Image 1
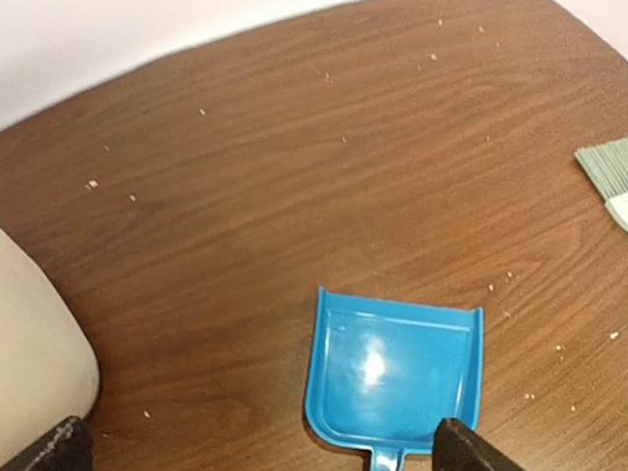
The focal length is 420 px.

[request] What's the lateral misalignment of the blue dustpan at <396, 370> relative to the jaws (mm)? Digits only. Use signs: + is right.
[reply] 96
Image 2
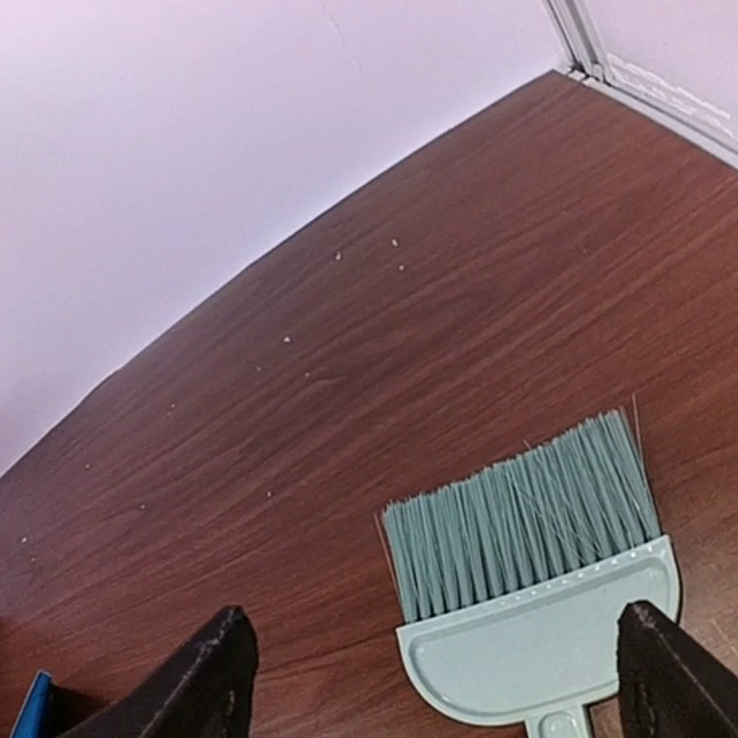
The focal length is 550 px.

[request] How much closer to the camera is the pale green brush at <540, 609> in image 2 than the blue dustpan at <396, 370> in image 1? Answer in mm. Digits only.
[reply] 76
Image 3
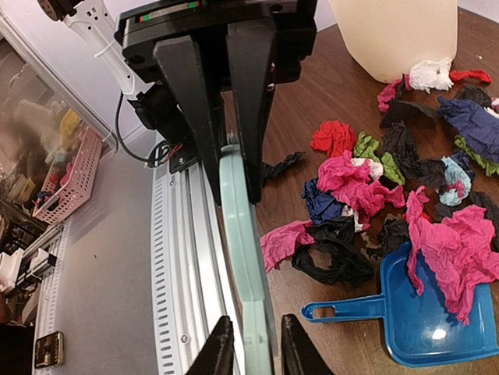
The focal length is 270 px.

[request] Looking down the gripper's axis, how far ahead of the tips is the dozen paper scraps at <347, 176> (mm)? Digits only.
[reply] 194
